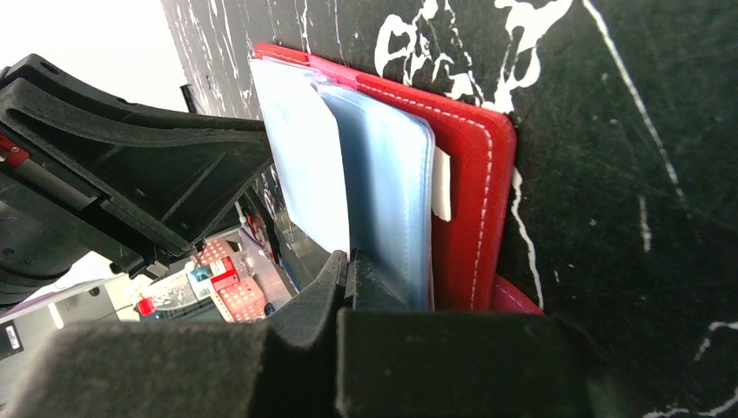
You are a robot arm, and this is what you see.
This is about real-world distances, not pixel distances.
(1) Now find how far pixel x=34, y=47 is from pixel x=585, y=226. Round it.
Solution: Estimated: 28 inches.
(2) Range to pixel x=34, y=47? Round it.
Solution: Looks like 20 inches.
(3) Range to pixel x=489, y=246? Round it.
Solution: 4 inches.
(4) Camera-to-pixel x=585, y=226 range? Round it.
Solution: I'd estimate 3 inches.
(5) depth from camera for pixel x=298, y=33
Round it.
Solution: 6 inches from the camera.
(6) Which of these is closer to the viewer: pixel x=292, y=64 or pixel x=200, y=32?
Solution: It looks like pixel x=292, y=64 is nearer.
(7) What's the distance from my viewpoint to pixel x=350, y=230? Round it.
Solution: Looks like 6 inches.
